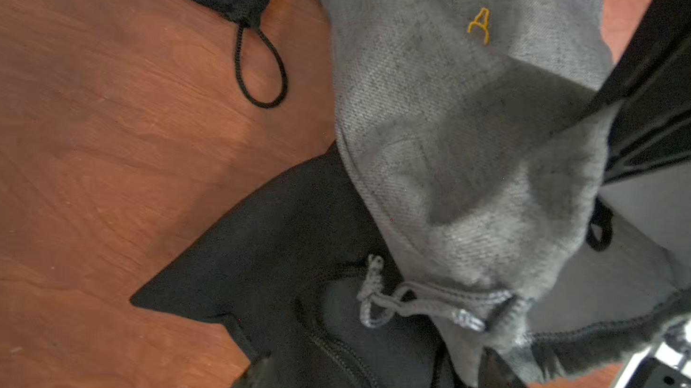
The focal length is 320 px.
Quick one: left or right to back the gripper off from the bulging black pouch at (278, 256)? Answer: Right.
Would the gripper's fingertips be short of the bulging black pouch at (278, 256) after a 30 cm push forward? Answer: No.
